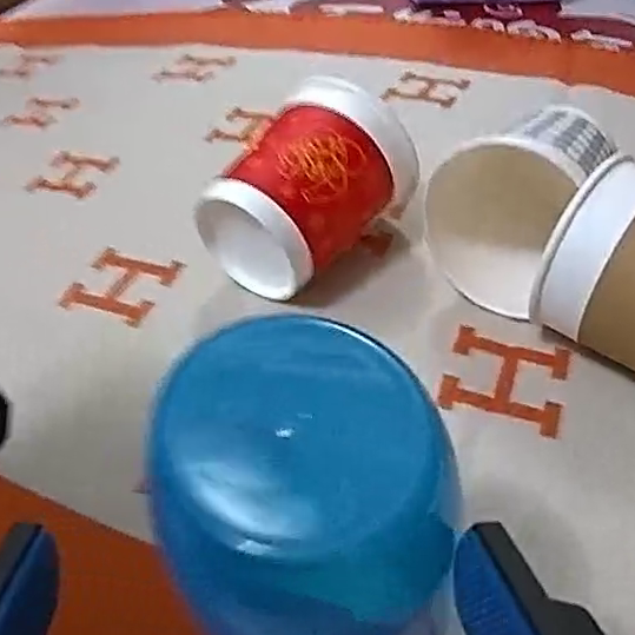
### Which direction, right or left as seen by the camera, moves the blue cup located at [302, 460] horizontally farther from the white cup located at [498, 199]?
left

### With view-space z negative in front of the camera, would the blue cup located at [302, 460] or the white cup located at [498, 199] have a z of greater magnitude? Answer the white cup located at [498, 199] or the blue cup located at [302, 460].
the white cup

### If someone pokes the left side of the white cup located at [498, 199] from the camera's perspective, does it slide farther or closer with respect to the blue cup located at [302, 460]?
farther

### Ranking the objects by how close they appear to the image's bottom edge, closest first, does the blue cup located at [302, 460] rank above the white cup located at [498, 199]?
yes

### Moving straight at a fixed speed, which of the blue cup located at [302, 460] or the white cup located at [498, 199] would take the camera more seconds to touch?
the white cup

